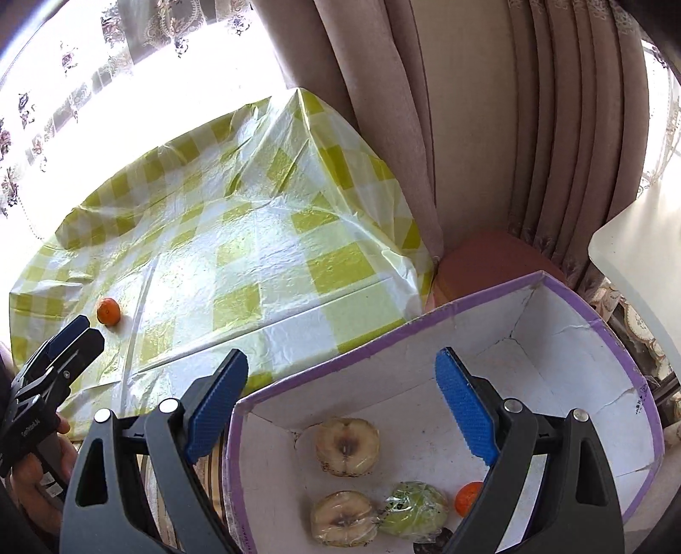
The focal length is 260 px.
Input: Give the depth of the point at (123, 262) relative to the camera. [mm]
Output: 431 millimetres
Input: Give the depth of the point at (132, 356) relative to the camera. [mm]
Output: 235 millimetres
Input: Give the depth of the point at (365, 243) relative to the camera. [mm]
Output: 277 millimetres
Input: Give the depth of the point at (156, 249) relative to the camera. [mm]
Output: 412 millimetres
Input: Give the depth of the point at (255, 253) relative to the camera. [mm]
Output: 313 millimetres
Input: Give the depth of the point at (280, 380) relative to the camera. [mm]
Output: 185 millimetres
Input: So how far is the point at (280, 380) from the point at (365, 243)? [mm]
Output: 163 millimetres
